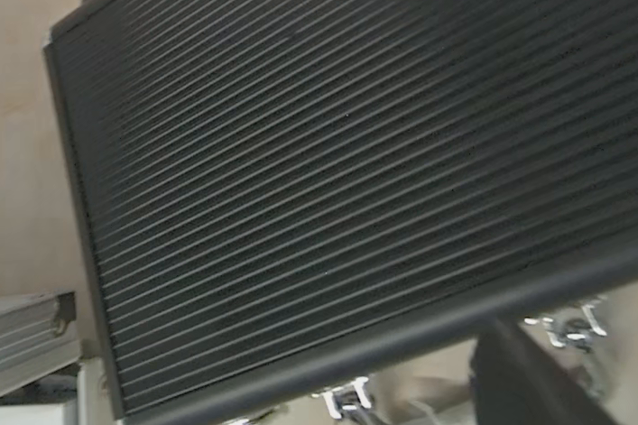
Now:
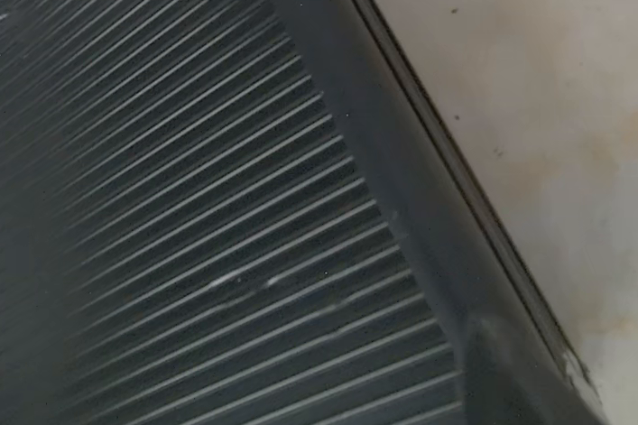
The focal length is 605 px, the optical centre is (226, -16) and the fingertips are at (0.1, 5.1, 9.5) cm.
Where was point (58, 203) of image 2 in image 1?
[413, 6]
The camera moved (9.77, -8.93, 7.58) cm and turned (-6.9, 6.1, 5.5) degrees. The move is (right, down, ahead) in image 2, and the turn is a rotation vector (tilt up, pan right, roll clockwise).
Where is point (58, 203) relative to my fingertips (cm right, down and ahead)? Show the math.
Same point in image 1: (413, 6)
Lens distortion: small
Corrected for the turn = (413, 6) rotated by (6.9, -6.1, -5.5) degrees = (343, -81)
Shift in x = 343 - 58 = 285 px
Pixels from centre = 343 - 226 = 117 px
Depth = (focal length * move right - pixels from centre * move ahead) / shift = (605 * 9.77 - 117 * 7.58) / 285 = (5910.85 - 886.86) / 285 = 5023.99 / 285 = 17.6 cm
Right of the camera ~ -4.9 cm
Down from the camera ~ 5.9 cm
From the fingertips = (right, down, depth) - fingertips = (-4.9, 5.9, 17.6) - (0.1, 5.1, 9.5) = (-5.0, 0.8, 8.1) cm
Is that point where the fingertips would close? no
